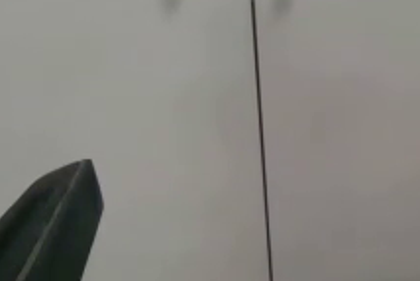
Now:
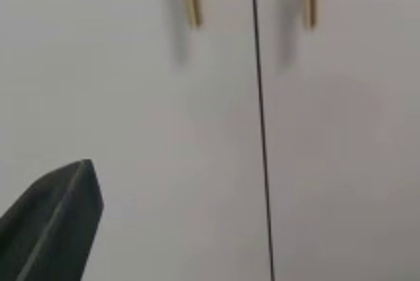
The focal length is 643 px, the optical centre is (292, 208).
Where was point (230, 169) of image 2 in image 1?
[223, 132]
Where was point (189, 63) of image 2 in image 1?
[178, 13]
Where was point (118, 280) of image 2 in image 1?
[107, 254]
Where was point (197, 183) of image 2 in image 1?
[188, 147]
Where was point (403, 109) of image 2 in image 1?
[406, 63]
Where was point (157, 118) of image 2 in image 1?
[146, 75]
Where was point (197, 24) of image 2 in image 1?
out of view
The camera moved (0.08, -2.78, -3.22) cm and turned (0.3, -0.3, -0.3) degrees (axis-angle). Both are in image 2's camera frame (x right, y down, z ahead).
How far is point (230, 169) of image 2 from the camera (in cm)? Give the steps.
In image 1: (223, 132)
Lens distortion: small
With the camera's turn undone = (223, 132) rotated by (-0.3, 0.3, 0.3) degrees = (227, 135)
Disparity in y = 135 - 169 = -34 px
Pixels from centre = 135 - 208 = -73 px
Depth = (focal length * move down - pixels from centre * move ahead) / disparity = (643 * (-2.78) - (-73) * (-3.22)) / (-34) = (-1787.54 - 235.06) / (-34) = -2022.6 / (-34) = 59.5 cm
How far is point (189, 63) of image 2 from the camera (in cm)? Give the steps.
In image 1: (178, 13)
Lens distortion: small
With the camera's turn undone = (178, 13) rotated by (-0.3, 0.3, 0.3) degrees = (183, 16)
Disparity in y = 16 - 63 = -47 px
Pixels from centre = 16 - 208 = -192 px
Depth = (focal length * move down - pixels from centre * move ahead) / disparity = (643 * (-2.78) - (-192) * (-3.22)) / (-47) = (-1787.54 - 618.24) / (-47) = -2405.78 / (-47) = 51.2 cm
